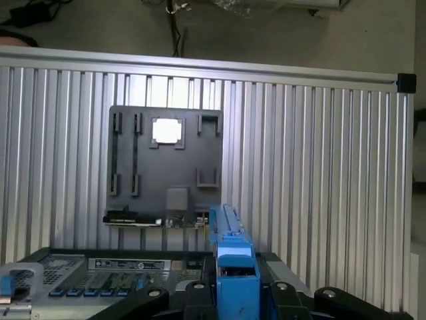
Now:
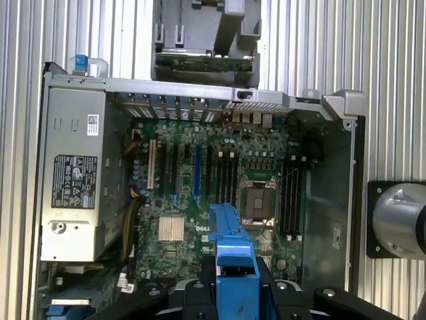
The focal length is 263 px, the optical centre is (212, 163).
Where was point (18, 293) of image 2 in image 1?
out of view
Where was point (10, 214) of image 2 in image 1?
out of view
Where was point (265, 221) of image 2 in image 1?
out of view
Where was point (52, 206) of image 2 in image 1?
out of view
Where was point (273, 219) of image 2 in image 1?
out of view
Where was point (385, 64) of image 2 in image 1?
[356, 194]
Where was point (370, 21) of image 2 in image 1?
[340, 150]
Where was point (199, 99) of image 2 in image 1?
hidden
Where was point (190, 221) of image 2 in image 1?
out of view
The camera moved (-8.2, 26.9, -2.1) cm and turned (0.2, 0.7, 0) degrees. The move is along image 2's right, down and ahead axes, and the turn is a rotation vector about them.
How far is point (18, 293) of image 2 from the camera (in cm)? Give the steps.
In image 1: out of view, so can't triangulate
Depth by eye ≈ 46.6 cm
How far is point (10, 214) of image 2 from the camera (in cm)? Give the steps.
In image 1: out of view, so can't triangulate
Depth by eye ≈ 46.4 cm
